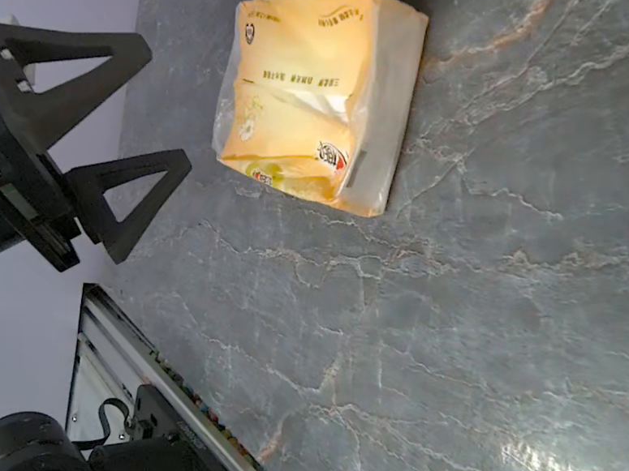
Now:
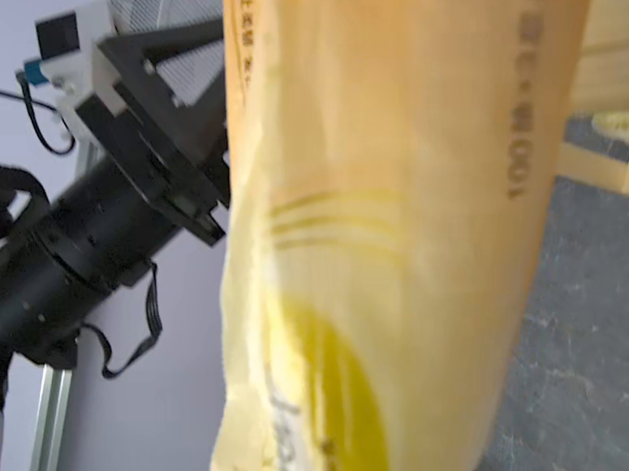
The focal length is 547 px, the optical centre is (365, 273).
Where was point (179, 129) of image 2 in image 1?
moved
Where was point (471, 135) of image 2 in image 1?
moved
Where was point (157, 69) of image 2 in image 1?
moved
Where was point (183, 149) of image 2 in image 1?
moved
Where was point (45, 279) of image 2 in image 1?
moved
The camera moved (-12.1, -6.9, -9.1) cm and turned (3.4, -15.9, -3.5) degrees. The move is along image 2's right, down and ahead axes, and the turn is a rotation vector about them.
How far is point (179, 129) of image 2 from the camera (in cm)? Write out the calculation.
Same point in image 1: it moved, so can't triangulate
Depth by eye ≈ 24.7 cm
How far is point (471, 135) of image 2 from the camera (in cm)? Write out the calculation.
Same point in image 1: it moved, so can't triangulate
Depth by eye ≈ 5.8 cm
